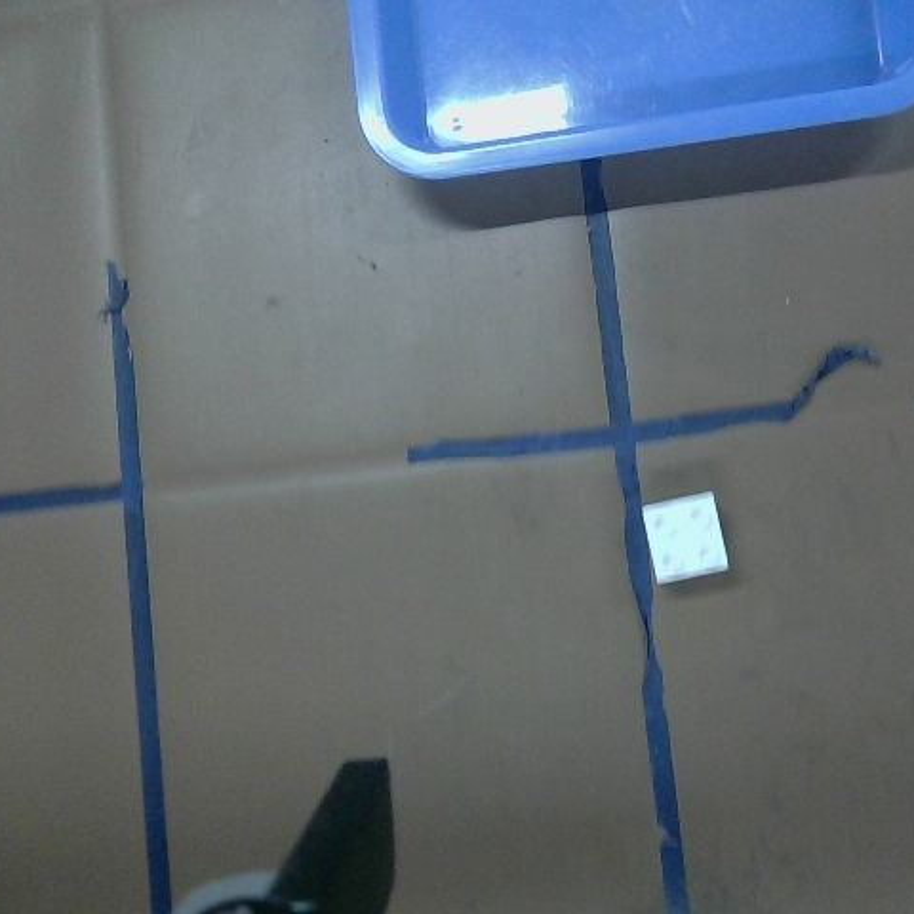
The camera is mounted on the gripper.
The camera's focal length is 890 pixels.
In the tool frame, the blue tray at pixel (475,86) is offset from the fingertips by 0.07 m to the left, 0.21 m up and 0.29 m forward.
